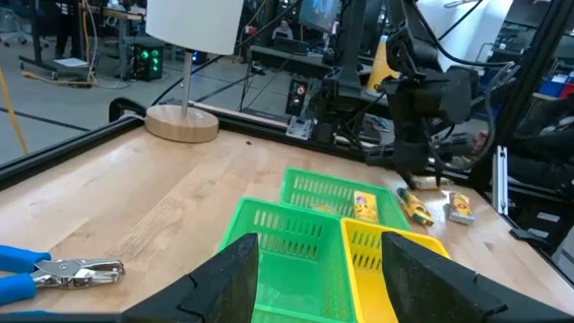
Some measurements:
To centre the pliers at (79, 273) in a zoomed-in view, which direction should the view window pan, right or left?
left
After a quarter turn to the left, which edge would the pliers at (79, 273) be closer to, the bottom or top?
bottom
